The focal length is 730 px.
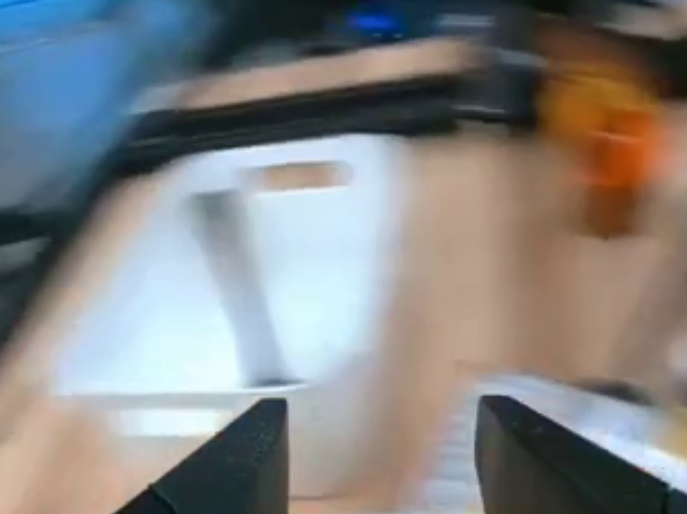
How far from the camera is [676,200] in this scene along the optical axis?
1.433 feet

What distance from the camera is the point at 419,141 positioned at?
0.57 m

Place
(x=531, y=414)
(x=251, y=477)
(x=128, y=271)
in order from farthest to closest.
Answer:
(x=128, y=271) > (x=531, y=414) > (x=251, y=477)

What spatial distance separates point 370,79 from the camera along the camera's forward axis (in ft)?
2.20

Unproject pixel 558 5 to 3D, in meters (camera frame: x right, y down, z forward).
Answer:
(0.141, -0.165, 0.490)

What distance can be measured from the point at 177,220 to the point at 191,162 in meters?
0.04

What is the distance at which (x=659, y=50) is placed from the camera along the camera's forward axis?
541 mm

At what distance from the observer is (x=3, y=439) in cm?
40.5

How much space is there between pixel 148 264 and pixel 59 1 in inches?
173.80

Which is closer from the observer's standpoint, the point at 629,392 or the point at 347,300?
the point at 629,392

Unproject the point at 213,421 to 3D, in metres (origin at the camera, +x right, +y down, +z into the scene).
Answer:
(-0.055, 0.070, 0.303)

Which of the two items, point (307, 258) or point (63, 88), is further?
point (63, 88)

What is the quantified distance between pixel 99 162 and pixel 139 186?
47 mm

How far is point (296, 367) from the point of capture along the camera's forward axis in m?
0.40

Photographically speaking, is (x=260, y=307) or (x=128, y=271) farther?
(x=260, y=307)

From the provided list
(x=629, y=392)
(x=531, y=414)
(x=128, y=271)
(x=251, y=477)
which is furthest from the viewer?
(x=128, y=271)

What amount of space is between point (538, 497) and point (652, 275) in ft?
1.12

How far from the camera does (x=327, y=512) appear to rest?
0.32 metres

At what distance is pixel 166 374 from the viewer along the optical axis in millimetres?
398

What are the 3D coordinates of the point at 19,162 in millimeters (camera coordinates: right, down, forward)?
(-1322, -385, 2941)

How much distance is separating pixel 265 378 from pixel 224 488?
1.062 feet

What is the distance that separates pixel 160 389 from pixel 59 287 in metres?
0.27

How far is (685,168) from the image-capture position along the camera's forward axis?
45.9 cm
